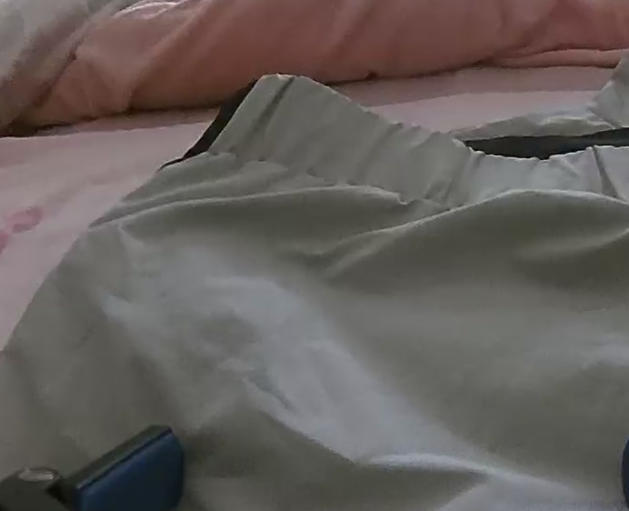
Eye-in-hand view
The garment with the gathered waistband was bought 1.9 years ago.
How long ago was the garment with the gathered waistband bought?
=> It was bought 1.9 years ago.
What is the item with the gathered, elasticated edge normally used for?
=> Wearing as clothing
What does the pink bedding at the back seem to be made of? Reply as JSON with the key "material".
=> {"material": "fabric"}
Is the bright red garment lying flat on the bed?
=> The garment on the bed is a greyish colour, not bright red.
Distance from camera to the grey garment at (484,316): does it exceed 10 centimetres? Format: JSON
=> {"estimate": true}
